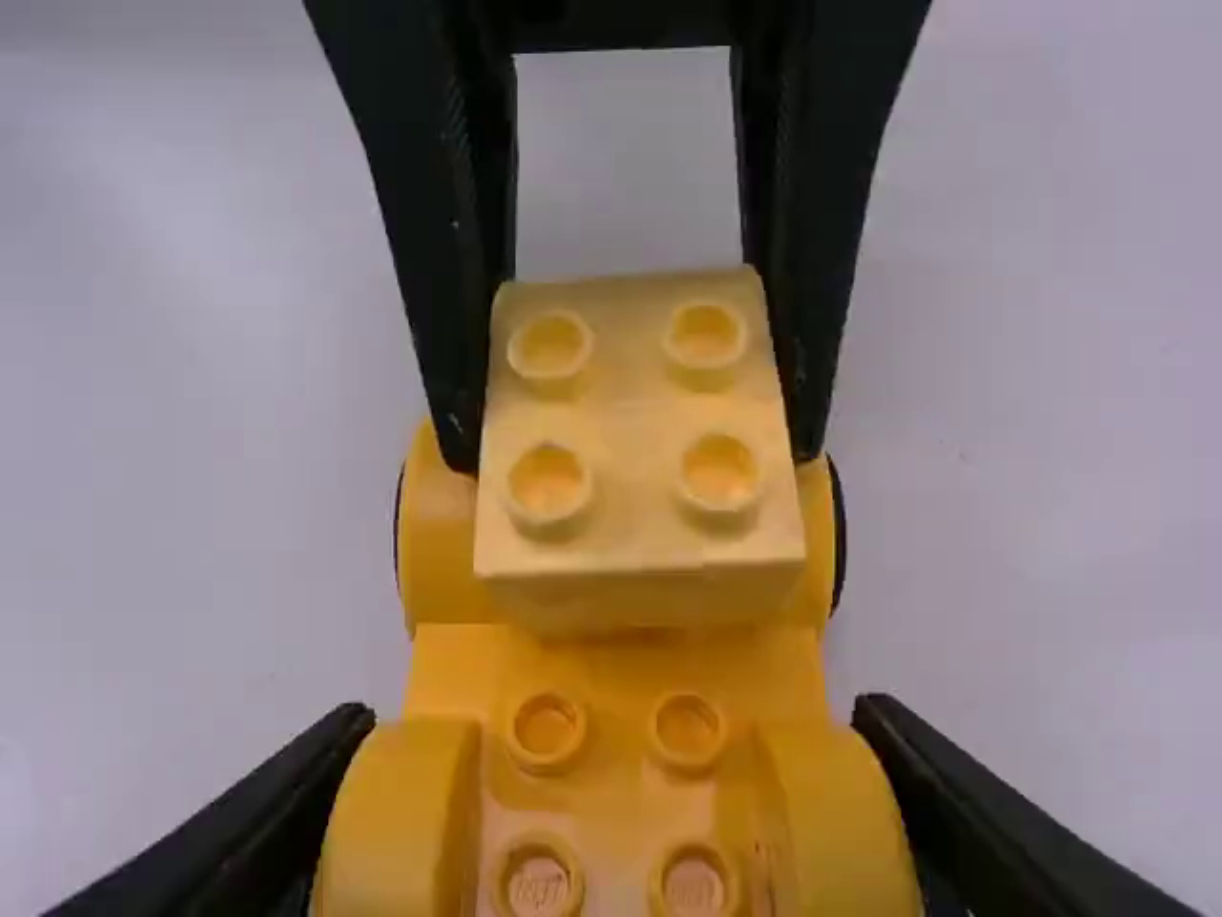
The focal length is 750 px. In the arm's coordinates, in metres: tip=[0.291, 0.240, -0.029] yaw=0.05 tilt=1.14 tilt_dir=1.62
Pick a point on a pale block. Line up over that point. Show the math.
Pale block: pixel (634, 430)
Where the gripper would land: (618, 742)
Error right in the picture ≈ 0.002 m
Error up in the picture ≈ 0.023 m
Picture right, in the arm's axes = (cos(yaw), sin(yaw)) = (cos(0.05), sin(0.05)) = (0.999, 0.050)
Picture up, in the arm's axes = (-sin(yaw), cos(yaw)) = (-0.050, 0.999)
Move = error right × picture right + error up × picture up = 0.002 × (0.999, 0.050) + 0.023 × (-0.050, 0.999) = (0.001, 0.023) m
Goal = tip + move = (0.291, 0.240) + (0.001, 0.023) = (0.292, 0.263) m
Distance to move = √(0.001² + 0.023²) = 0.023 m
Lined up already (within 0.02 m)? 0.023 ≥ 0.02, so no
